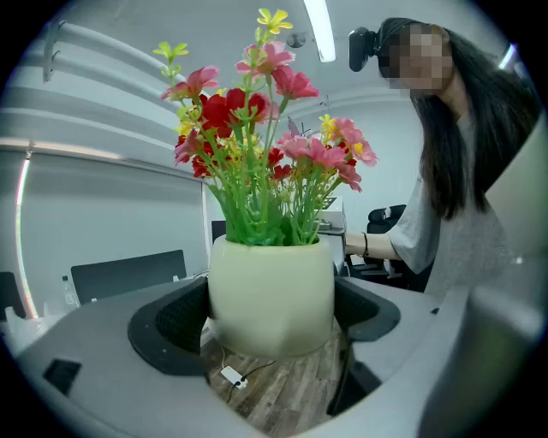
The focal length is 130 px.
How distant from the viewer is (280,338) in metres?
0.061

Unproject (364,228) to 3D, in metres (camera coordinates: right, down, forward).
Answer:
(1.067, 0.123, 1.353)

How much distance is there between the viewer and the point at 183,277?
0.795m

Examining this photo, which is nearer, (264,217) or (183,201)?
(264,217)

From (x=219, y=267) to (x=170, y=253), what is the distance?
38.68 inches

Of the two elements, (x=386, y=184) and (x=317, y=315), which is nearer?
(x=317, y=315)

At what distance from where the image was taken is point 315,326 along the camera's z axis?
0.066 meters

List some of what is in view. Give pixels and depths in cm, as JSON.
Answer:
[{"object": "pale pot", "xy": [272, 294], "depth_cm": 6.4}]

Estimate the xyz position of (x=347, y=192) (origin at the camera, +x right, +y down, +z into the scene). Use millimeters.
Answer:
(889, -314, 1442)

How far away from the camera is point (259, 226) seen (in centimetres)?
7.9

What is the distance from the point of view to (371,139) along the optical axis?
1.245 metres

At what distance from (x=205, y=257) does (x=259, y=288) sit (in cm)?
140.2

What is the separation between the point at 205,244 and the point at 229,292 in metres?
1.382

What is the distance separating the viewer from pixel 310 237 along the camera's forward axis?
0.089m

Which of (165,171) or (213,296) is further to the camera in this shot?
(165,171)

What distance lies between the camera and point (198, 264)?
3.724ft

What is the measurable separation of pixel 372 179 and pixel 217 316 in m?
1.789

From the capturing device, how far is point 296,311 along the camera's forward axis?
0.064m
